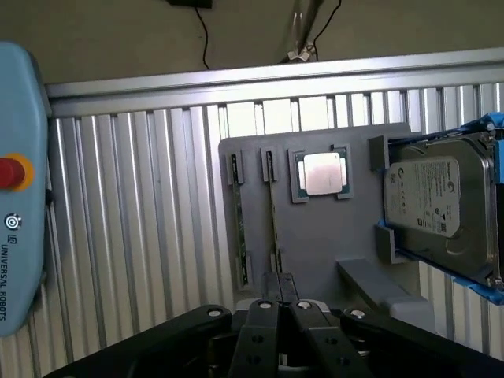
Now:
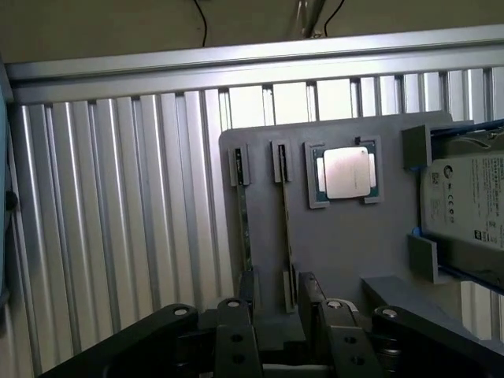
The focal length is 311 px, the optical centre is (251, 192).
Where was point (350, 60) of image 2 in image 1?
[327, 80]
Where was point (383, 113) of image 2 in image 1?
[354, 124]
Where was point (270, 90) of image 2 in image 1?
[261, 105]
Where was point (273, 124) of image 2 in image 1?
[263, 133]
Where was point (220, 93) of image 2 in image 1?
[219, 108]
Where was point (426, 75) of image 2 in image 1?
[389, 93]
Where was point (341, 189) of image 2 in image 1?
[318, 187]
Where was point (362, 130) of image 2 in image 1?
[336, 139]
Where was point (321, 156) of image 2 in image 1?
[302, 160]
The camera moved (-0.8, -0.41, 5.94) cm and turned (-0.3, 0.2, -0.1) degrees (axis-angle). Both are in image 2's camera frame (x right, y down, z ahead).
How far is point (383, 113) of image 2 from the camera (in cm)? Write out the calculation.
In image 1: (354, 124)
Lens distortion: small
With the camera's turn undone = (354, 124) rotated by (0.3, -0.2, 0.1) degrees = (353, 123)
Parallax in x = 353 - 383 = -30 px
Pixels from centre = 353 - 251 = 102 px
Depth = (focal length × move right - pixels from centre × move ahead) / parallax = (311 × (-0.8) - 102 × 5.94) / (-30) = (-248.8 - 605.88) / (-30) = -854.68 / (-30) = 28.5 cm
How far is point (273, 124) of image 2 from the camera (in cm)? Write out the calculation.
In image 1: (263, 133)
Lens distortion: small
With the camera's turn undone = (263, 133) rotated by (0.3, -0.2, 0.1) degrees = (262, 131)
Parallax in x = 262 - 273 = -11 px
Pixels from centre = 262 - 251 = 11 px
Depth = (focal length × move right - pixels from centre × move ahead) / parallax = (311 × (-0.8) - 11 × 5.94) / (-11) = (-248.8 - 65.34) / (-11) = -314.14 / (-11) = 28.6 cm
